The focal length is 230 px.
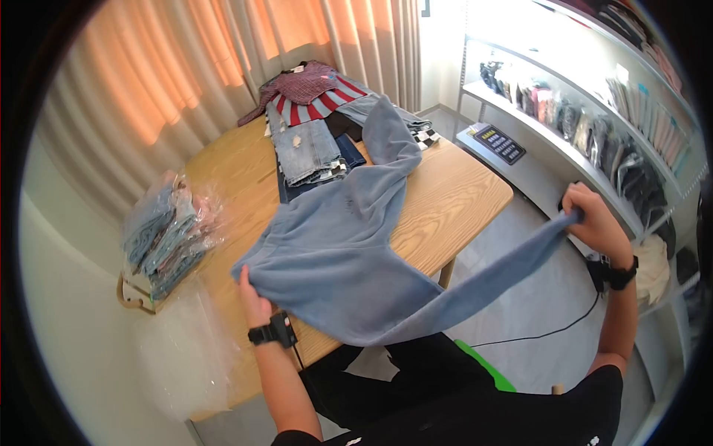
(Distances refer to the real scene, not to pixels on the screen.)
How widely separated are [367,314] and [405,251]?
0.551 feet

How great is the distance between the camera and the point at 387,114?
2.198 feet

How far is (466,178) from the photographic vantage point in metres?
0.608

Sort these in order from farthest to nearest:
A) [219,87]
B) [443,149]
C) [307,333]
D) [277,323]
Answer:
1. [219,87]
2. [443,149]
3. [307,333]
4. [277,323]

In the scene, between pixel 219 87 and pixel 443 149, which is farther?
pixel 219 87

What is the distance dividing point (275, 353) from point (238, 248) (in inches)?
13.53

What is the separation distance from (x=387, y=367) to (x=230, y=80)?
1.646 m

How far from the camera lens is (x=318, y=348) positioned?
0.431 meters

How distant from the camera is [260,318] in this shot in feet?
1.277

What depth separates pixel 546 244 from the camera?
0.281 m

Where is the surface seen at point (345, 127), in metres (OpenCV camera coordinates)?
(-0.083, -0.379, 0.767)

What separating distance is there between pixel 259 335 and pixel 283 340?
0.050 meters

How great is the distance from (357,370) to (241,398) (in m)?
0.822

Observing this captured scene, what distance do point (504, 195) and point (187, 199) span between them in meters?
0.898

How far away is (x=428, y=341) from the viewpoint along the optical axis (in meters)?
0.624

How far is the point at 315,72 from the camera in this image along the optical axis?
913mm

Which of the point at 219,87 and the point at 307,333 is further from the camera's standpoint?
the point at 219,87

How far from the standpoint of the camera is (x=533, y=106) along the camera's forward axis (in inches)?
37.84

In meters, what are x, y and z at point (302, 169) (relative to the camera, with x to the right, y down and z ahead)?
(-0.195, -0.183, 0.641)

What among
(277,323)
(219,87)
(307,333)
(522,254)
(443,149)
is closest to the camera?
(522,254)

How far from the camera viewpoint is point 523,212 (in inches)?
51.28

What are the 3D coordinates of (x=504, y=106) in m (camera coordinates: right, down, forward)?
(0.855, -0.789, 1.094)
